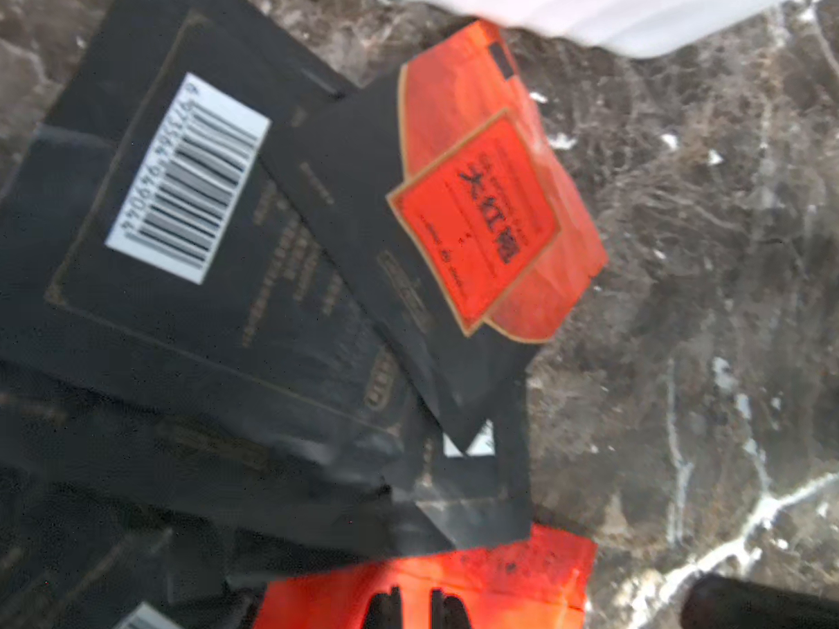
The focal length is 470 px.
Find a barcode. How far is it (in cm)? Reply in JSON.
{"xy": [176, 211], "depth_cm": 8.4}
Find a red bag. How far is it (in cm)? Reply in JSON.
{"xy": [522, 582], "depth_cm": 13.5}
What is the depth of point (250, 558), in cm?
9.4
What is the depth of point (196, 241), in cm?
8.5
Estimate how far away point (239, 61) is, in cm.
9.1
